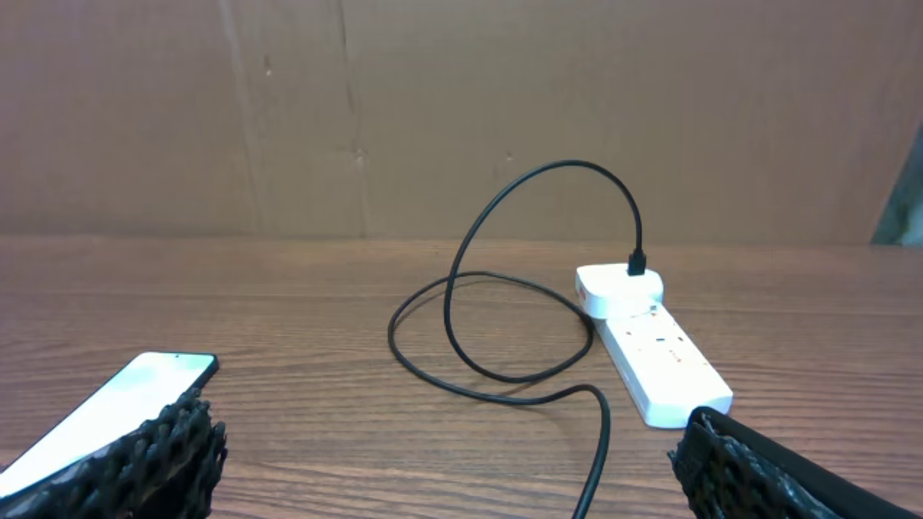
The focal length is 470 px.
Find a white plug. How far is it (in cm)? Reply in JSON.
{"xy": [674, 382], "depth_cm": 33.4}
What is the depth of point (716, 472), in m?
0.084
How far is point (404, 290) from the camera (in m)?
0.514
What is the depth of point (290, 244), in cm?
63.1
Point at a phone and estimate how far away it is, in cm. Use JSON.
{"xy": [149, 384], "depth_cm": 36.9}
